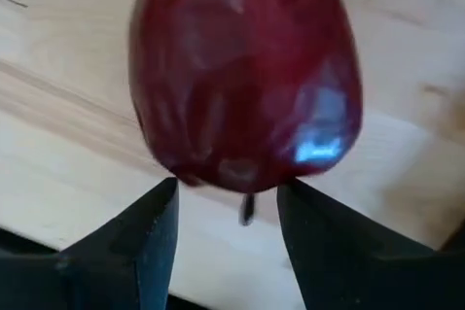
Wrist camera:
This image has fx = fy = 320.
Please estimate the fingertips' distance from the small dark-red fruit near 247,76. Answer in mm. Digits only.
41
